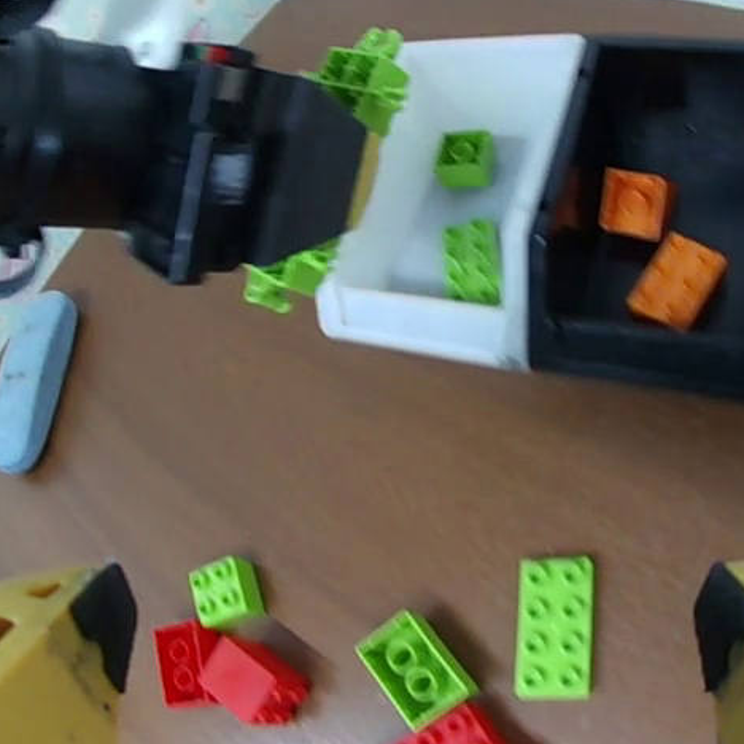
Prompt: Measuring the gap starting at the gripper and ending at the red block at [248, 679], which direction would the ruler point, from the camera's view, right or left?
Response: left

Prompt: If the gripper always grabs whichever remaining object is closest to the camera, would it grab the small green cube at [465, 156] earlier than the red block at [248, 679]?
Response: no

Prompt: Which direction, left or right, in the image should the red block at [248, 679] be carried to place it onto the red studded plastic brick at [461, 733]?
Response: right

